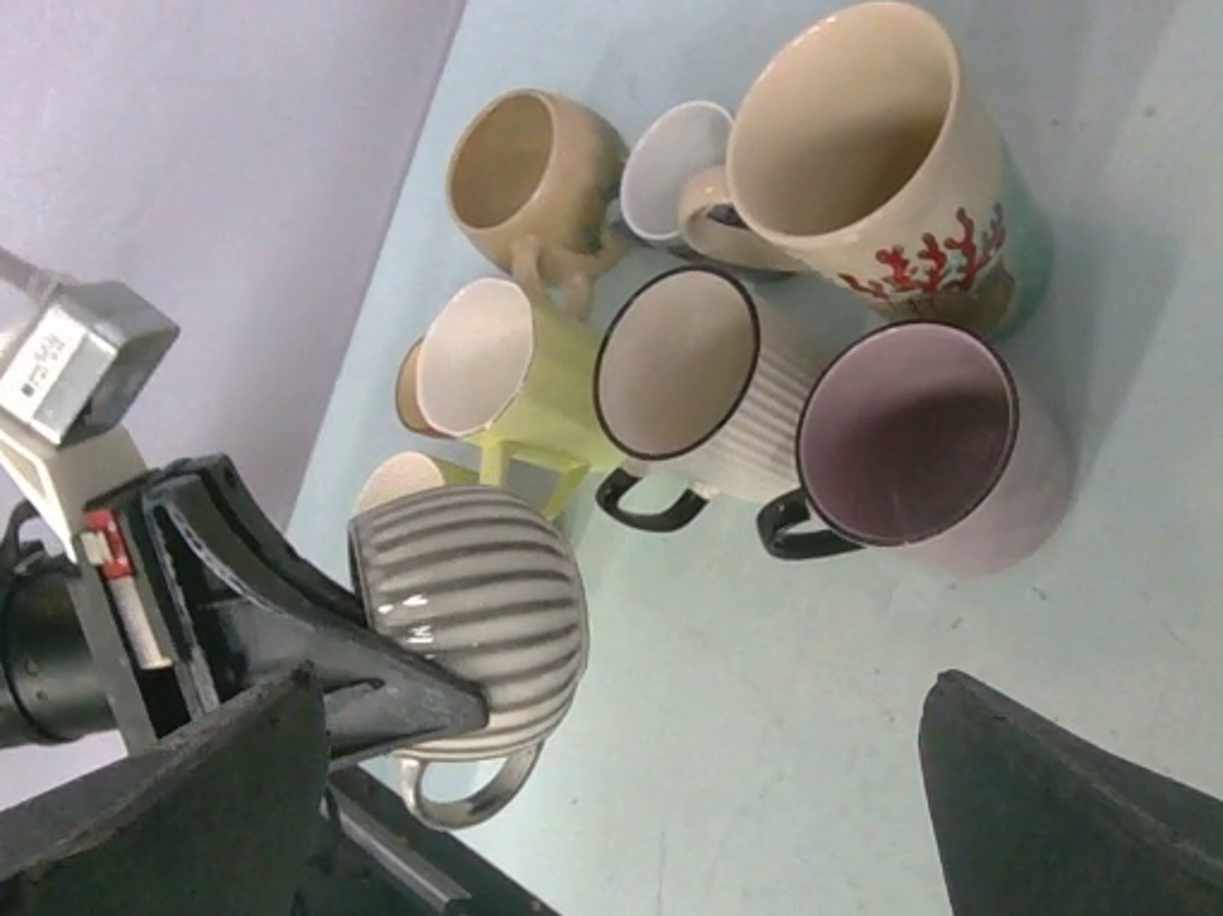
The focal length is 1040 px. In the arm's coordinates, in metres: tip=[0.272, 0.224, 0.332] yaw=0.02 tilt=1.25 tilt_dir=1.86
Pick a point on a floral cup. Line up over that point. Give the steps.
Floral cup: at (890, 142)
Where the gripper would land: (1152, 787)
Offset right in the image ~ -0.042 m
Offset up in the image ~ 0.246 m
Image right, in the arm's axes = (cos(yaw), sin(yaw)) = (cos(0.02), sin(0.02)) = (1.000, 0.020)
Image up, in the arm's axes = (-sin(yaw), cos(yaw)) = (-0.020, 1.000)
Move = offset right * image right + offset up * image up = -0.042 * (1.000, 0.020) + 0.246 * (-0.020, 1.000) = (-0.047, 0.245) m
New position = tip + move = (0.272, 0.224) + (-0.047, 0.245) = (0.225, 0.469) m
Distance to move = sqrt((-0.047)**2 + 0.245**2) = 0.249 m
Lined up to begin with (within 0.02 m)? 0.249 >= 0.02, so no
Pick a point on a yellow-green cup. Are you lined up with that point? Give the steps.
Yellow-green cup: at (490, 358)
Where the gripper would land: (1152, 787)
Offset right in the image ~ -0.256 m
Offset up in the image ~ 0.216 m
Image right, in the arm's axes = (cos(yaw), sin(yaw)) = (cos(0.02), sin(0.02)) = (1.000, 0.020)
Image up, in the arm's axes = (-sin(yaw), cos(yaw)) = (-0.020, 1.000)
Move = offset right * image right + offset up * image up = -0.256 * (1.000, 0.020) + 0.216 * (-0.020, 1.000) = (-0.260, 0.211) m
New position = tip + move = (0.272, 0.224) + (-0.260, 0.211) = (0.012, 0.435) m
Distance to move = sqrt((-0.260)**2 + 0.211**2) = 0.335 m
Lined up (within 0.02 m)? 0.335 >= 0.02, so no
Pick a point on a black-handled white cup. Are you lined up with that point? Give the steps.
Black-handled white cup: at (706, 370)
Where the gripper would land: (1152, 787)
Offset right in the image ~ -0.142 m
Offset up in the image ~ 0.184 m
Image right, in the arm's axes = (cos(yaw), sin(yaw)) = (cos(0.02), sin(0.02)) = (1.000, 0.020)
Image up, in the arm's axes = (-sin(yaw), cos(yaw)) = (-0.020, 1.000)
Move = offset right * image right + offset up * image up = -0.142 * (1.000, 0.020) + 0.184 * (-0.020, 1.000) = (-0.146, 0.181) m
New position = tip + move = (0.272, 0.224) + (-0.146, 0.181) = (0.126, 0.405) m
Distance to move = sqrt((-0.146)**2 + 0.181**2) = 0.233 m
Lined up (within 0.02 m)? 0.233 >= 0.02, so no
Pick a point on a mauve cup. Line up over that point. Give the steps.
Mauve cup: at (938, 442)
Where the gripper would land: (1152, 787)
Offset right in the image ~ -0.067 m
Offset up in the image ~ 0.153 m
Image right, in the arm's axes = (cos(yaw), sin(yaw)) = (cos(0.02), sin(0.02)) = (1.000, 0.020)
Image up, in the arm's axes = (-sin(yaw), cos(yaw)) = (-0.020, 1.000)
Move = offset right * image right + offset up * image up = -0.067 * (1.000, 0.020) + 0.153 * (-0.020, 1.000) = (-0.070, 0.152) m
New position = tip + move = (0.272, 0.224) + (-0.070, 0.152) = (0.202, 0.376) m
Distance to move = sqrt((-0.070)**2 + 0.152**2) = 0.167 m
Lined up to begin with (within 0.02 m)? 0.167 >= 0.02, so no
